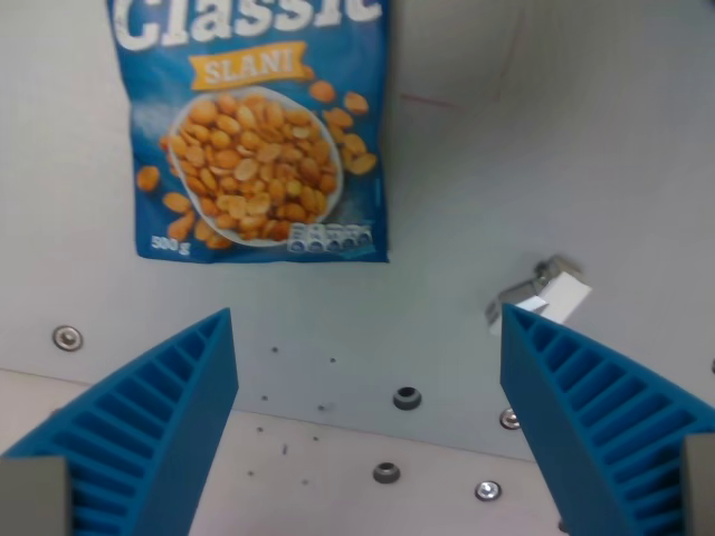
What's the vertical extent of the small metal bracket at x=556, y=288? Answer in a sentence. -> As it sits, the small metal bracket at x=556, y=288 is 2.3cm tall.
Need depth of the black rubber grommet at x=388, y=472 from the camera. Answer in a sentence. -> The camera is separated from the black rubber grommet at x=388, y=472 by 45.3cm.
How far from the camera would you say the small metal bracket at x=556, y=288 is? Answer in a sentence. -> In camera coordinates, the small metal bracket at x=556, y=288 has a depth of 37.2cm.
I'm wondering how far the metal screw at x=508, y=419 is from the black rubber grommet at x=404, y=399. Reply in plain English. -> Straight-line distance, the black rubber grommet at x=404, y=399 to the metal screw at x=508, y=419: 6.9cm.
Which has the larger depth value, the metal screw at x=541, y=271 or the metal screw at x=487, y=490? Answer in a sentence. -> Of the pair the metal screw at x=541, y=271 and the metal screw at x=487, y=490, the one farther out is the metal screw at x=487, y=490.
